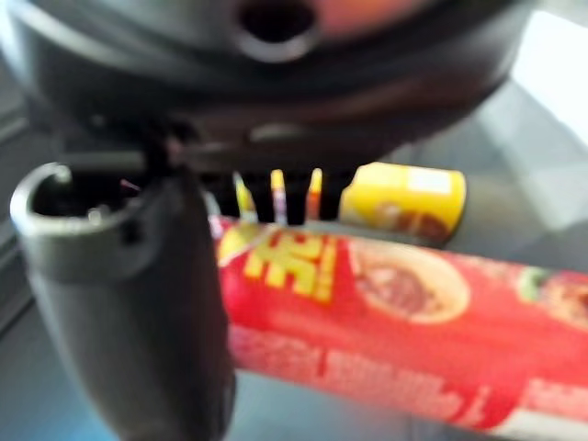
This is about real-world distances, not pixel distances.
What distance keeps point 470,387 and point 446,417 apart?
1.4 centimetres

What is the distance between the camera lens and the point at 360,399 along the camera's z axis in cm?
9.0

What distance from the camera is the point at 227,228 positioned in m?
0.10

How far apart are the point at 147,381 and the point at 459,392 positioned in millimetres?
85

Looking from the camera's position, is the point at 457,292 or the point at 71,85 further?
the point at 457,292

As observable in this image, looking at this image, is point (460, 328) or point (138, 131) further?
point (460, 328)

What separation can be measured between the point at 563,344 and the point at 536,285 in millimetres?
17

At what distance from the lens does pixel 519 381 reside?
0.255 ft

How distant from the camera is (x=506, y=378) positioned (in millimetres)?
78

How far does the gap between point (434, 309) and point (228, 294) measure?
0.06m

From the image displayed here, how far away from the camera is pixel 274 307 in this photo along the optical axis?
0.08 metres

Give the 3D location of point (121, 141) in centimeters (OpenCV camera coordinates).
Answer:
(-3.2, -1.6, 5.1)

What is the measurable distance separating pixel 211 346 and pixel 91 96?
63mm

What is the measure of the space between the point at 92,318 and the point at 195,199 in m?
0.03

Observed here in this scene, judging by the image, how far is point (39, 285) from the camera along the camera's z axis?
0.06 metres

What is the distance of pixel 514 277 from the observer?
0.288 feet

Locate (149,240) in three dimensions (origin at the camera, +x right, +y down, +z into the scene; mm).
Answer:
(-28, 2, 54)

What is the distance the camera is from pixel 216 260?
2.89 inches

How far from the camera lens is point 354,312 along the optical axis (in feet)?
0.27

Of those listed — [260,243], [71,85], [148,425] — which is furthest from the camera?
[260,243]

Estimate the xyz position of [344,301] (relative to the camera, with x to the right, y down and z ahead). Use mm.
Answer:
(16, 22, 84)

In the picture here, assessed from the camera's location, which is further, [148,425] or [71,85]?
[148,425]

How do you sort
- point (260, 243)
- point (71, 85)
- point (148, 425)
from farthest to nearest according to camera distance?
point (260, 243) > point (148, 425) > point (71, 85)
